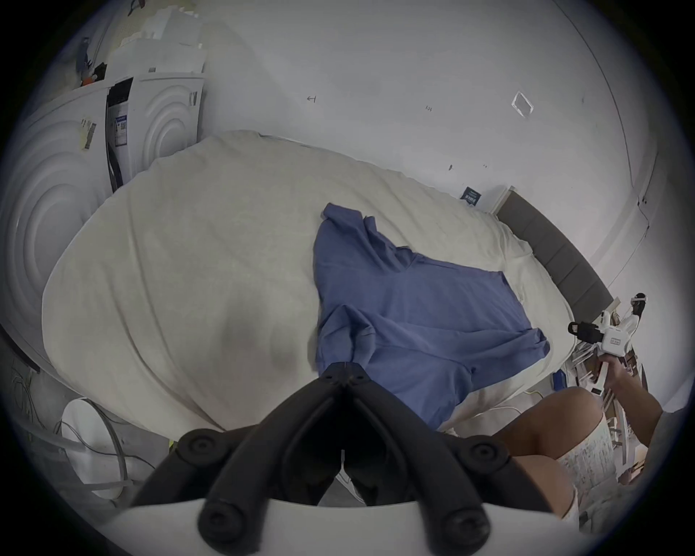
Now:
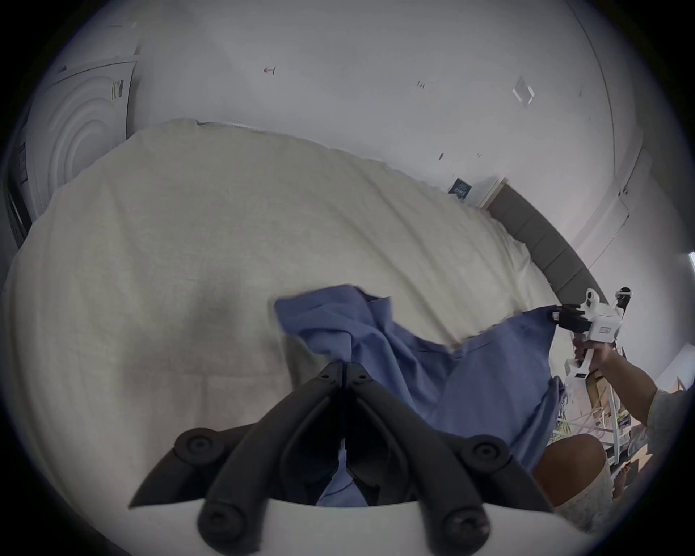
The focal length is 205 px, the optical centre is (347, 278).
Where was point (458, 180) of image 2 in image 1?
[468, 188]
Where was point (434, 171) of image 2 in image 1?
[444, 179]
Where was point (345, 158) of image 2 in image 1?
[367, 167]
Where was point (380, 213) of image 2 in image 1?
[385, 198]
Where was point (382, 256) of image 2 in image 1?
[380, 214]
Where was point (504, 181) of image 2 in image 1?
[511, 189]
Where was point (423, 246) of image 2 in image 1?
[412, 217]
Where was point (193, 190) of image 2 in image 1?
[274, 173]
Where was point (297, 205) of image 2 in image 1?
[333, 187]
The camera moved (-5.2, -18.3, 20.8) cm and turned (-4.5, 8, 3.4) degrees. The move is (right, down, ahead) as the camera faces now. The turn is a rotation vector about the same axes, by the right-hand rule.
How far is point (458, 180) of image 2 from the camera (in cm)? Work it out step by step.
Match in image 1: (468, 188)
Lens distortion: too large to triangulate
Depth: about 112.7 cm
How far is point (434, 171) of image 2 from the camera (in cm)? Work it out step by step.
Match in image 1: (444, 179)
Lens distortion: too large to triangulate
Depth: about 104.6 cm
